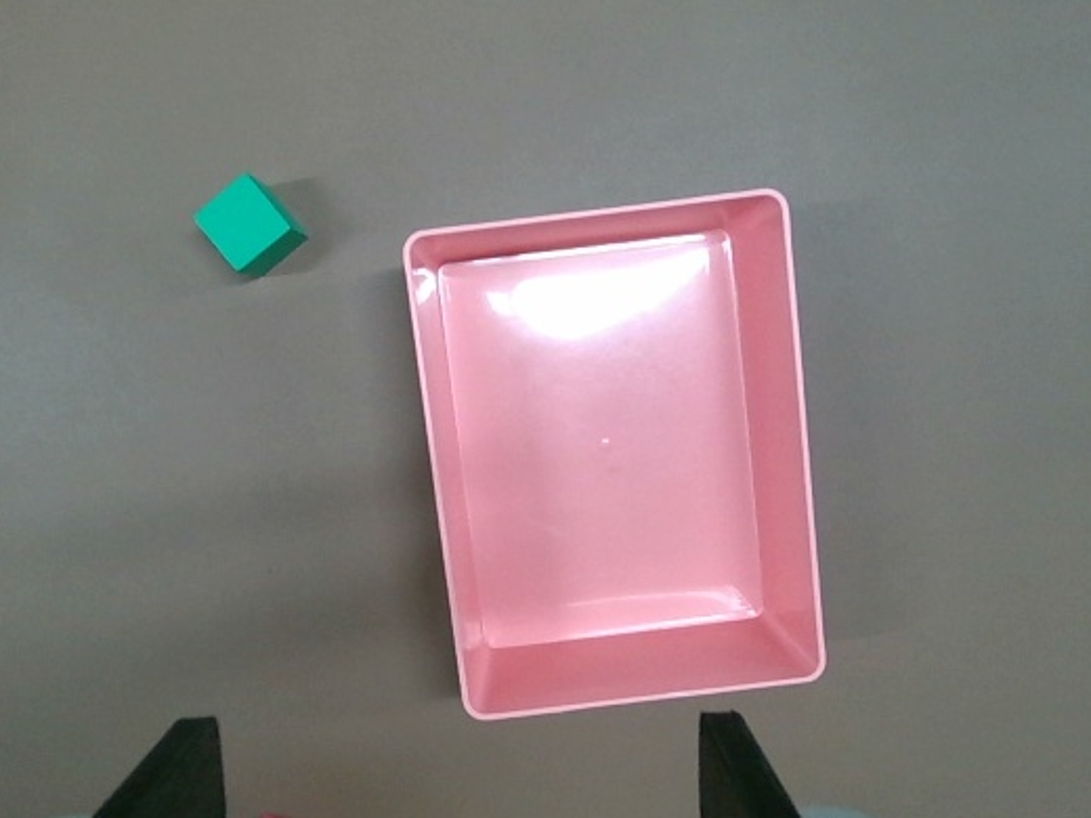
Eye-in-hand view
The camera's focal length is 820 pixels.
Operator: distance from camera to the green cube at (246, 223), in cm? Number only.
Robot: 55.3
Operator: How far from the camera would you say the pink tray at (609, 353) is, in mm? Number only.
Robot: 607
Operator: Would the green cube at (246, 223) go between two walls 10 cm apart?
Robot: yes
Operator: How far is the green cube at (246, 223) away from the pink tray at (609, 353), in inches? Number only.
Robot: 10.7
